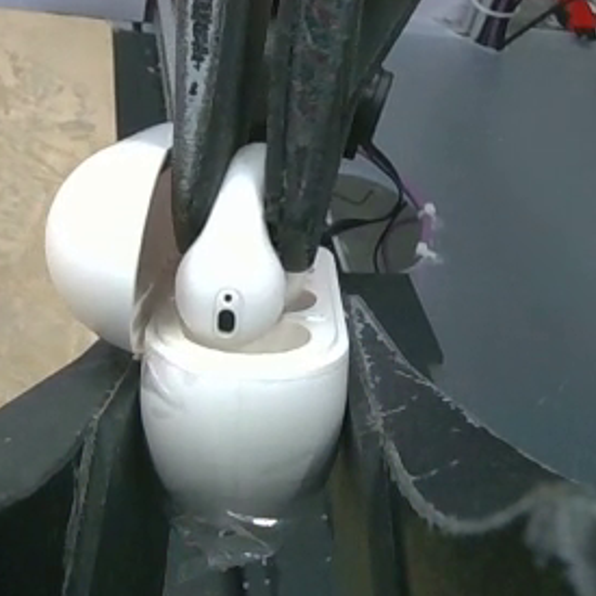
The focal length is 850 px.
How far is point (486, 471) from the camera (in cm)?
7.3
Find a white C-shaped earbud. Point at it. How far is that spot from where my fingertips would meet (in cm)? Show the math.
Where the fingertips would meet: pixel (255, 313), depth ≈ 14.8 cm
White C-shaped earbud: pixel (232, 284), depth ≈ 9.9 cm
Ahead = object depth − fingertip depth = 9.9 − 14.8 = -4.9 cm
Right of the fingertips ≈ 0.0 cm
Down from the fingertips ≈ -1.1 cm
Distance = √(ahead² + right² + down²) = √((-4.9)² + 0.0² + (-1.1)²) = 5.0 cm
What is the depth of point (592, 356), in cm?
47.2
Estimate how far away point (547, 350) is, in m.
0.47
